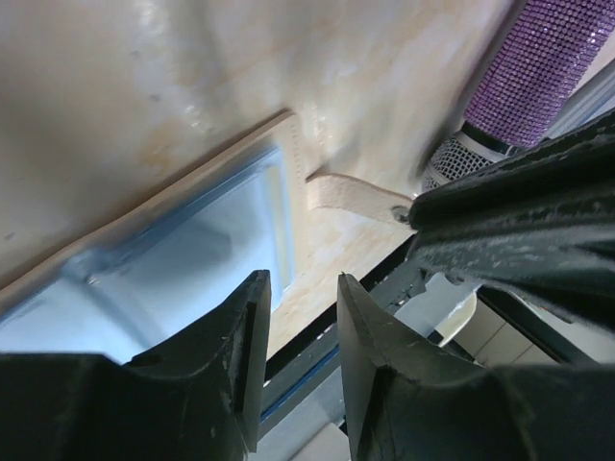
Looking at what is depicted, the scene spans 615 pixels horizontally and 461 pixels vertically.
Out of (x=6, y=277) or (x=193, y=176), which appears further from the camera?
(x=193, y=176)

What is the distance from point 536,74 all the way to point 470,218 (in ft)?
0.414

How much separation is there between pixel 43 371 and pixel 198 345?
0.167ft

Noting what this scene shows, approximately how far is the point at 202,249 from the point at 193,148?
39mm

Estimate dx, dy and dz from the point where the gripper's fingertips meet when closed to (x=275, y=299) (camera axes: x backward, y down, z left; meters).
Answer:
(-0.062, 0.016, 0.014)

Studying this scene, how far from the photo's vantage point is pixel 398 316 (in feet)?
1.589

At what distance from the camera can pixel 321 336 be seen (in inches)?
13.27

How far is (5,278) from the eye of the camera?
10.4cm

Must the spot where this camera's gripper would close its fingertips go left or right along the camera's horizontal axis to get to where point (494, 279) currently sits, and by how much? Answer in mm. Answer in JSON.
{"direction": "right", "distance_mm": 51}

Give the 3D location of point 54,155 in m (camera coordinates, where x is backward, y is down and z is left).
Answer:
(-0.093, -0.017, 0.057)

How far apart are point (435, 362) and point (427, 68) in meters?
0.147

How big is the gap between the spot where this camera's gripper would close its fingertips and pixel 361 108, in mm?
74

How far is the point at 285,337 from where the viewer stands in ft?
0.926

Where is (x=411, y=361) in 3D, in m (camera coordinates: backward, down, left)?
(-0.073, 0.023, -0.018)

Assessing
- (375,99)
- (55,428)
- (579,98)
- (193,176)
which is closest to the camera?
(55,428)

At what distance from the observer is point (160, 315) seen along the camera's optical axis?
14.9cm

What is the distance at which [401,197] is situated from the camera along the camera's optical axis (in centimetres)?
16.3

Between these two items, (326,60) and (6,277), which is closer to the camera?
(6,277)

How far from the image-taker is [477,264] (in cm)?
10.1

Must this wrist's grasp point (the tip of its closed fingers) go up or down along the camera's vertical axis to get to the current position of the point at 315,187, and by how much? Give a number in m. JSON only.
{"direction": "up", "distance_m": 0.038}

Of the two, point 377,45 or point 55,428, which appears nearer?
point 55,428

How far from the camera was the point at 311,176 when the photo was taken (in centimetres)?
17.3

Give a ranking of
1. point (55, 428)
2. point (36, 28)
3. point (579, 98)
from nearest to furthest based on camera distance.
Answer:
point (55, 428) < point (36, 28) < point (579, 98)

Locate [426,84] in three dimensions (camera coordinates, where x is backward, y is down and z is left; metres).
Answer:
(-0.190, -0.067, -0.054)

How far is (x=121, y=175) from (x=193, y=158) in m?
0.022

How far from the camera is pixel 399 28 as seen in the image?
0.150 metres

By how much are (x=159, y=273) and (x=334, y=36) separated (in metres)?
0.094
